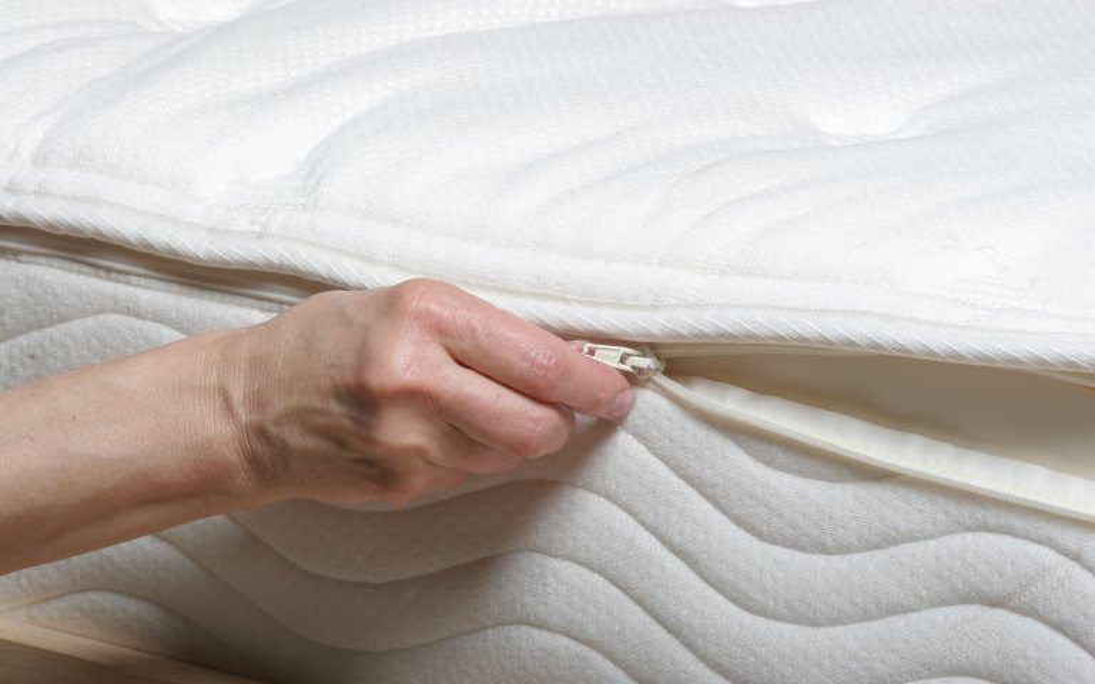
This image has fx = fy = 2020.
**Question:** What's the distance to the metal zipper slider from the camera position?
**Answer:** Roughly 24.7 inches from the viewpoint.

